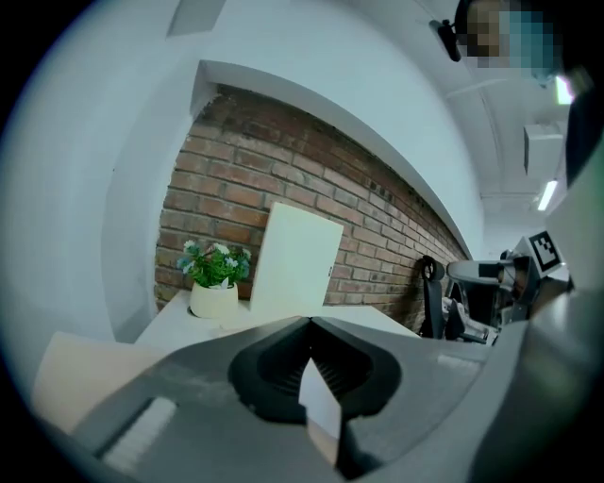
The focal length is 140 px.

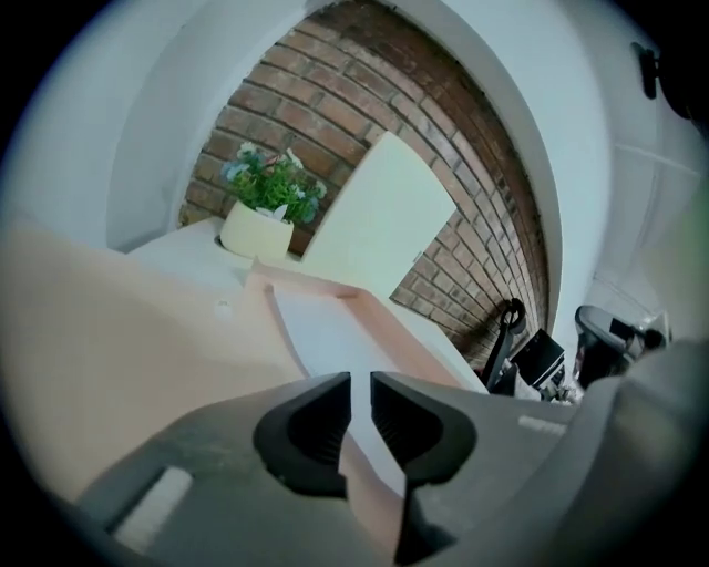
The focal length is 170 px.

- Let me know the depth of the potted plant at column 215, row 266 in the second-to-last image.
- 29.6 centimetres
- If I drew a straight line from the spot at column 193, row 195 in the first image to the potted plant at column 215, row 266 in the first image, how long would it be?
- 22.7 centimetres
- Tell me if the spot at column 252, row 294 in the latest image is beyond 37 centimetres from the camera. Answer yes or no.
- no
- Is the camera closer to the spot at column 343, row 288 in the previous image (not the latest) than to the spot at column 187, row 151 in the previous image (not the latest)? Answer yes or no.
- no
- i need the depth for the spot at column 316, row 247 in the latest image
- 31.8 centimetres
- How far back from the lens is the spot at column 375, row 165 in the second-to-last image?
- 57.1 centimetres
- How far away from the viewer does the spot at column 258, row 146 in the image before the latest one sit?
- 38.6 centimetres
